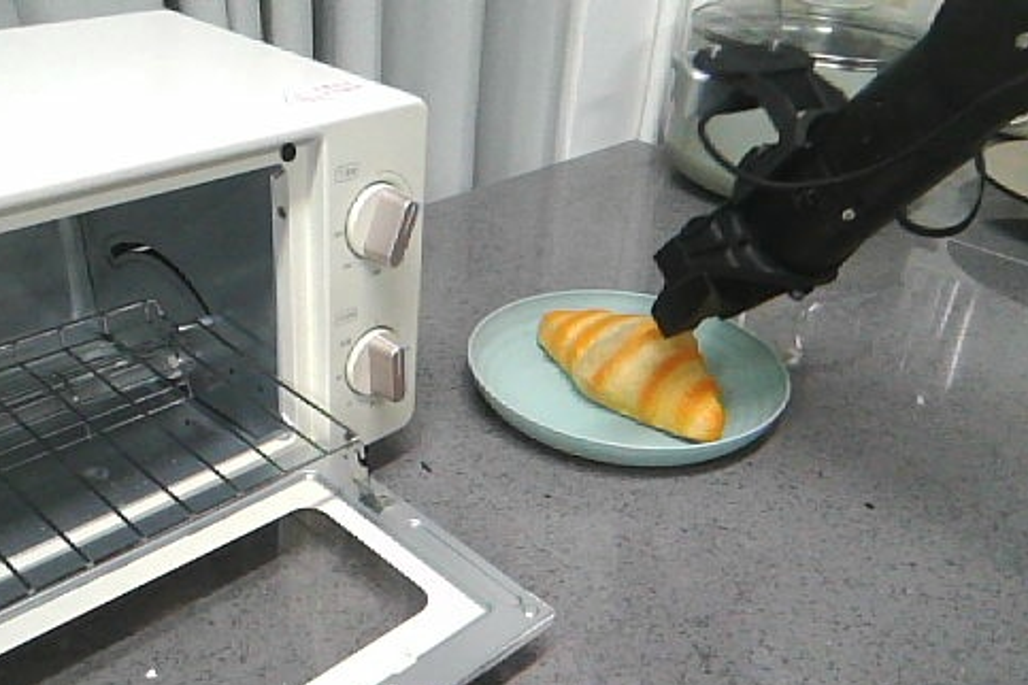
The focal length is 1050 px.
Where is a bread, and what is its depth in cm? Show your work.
Position in the image: (643, 373)
Endpoints: (617, 412), (654, 321)
Size in pixels = √((654 - 617)² + (412 - 321)²) = 98 px
Physical size ≈ 6.2 cm
Depth = focal length × physical size / size in pixels = 1050 × 6.2 / 98 = 66.4 cm
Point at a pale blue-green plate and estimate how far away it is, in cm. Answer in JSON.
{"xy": [524, 383], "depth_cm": 66.0}
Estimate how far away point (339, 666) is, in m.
0.416
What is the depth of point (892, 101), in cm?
47.5
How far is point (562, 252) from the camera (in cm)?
83.9
